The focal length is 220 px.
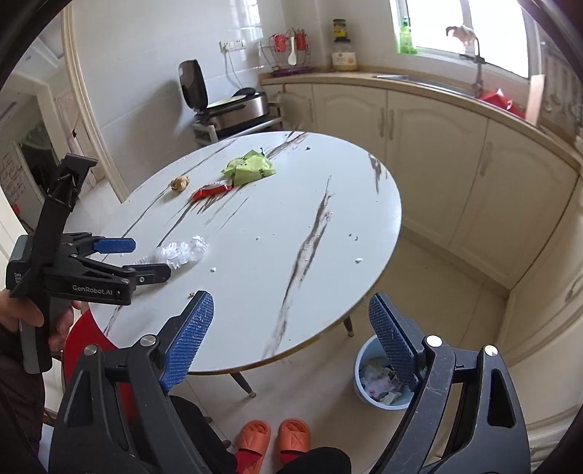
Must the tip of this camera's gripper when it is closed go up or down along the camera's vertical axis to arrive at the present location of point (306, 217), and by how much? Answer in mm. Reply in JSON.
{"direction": "up", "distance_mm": 58}

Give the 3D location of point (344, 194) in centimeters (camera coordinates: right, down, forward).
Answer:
(7.7, -5.7, 30.9)

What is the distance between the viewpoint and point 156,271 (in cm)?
22.0

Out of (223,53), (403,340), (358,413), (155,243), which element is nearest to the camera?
(403,340)

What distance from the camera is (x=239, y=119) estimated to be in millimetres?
968

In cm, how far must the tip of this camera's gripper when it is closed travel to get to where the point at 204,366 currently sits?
11.2

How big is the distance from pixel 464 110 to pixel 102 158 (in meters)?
1.60

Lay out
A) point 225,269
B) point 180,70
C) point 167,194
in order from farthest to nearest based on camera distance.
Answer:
1. point 180,70
2. point 167,194
3. point 225,269

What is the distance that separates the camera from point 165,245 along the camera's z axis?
282 mm

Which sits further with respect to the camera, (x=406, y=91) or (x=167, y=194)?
(x=406, y=91)

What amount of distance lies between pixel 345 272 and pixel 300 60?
4.892ft

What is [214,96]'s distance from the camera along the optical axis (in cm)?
108.3

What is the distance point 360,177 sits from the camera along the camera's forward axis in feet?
1.10

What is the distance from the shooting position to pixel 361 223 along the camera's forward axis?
262 millimetres

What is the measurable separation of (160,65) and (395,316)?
1347 millimetres

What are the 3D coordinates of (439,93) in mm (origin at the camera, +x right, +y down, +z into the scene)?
(545, -511, 563)

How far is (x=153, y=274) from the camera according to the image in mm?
215

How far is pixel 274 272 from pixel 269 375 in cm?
74.0

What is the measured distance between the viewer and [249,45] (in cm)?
102.2

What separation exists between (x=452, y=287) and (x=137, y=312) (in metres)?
1.18

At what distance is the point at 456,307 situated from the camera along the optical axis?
79.1 centimetres

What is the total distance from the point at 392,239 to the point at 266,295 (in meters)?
0.15

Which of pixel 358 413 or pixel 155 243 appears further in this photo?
pixel 358 413

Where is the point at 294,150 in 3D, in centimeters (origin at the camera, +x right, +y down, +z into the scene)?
(0.9, -17.5, 44.5)

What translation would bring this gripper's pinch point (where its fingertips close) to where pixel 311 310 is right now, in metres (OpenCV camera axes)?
(0.018, 0.031, 0.062)

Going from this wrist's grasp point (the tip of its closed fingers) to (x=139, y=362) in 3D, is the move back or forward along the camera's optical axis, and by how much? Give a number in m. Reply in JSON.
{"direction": "back", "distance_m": 0.073}

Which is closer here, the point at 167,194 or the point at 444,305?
the point at 167,194
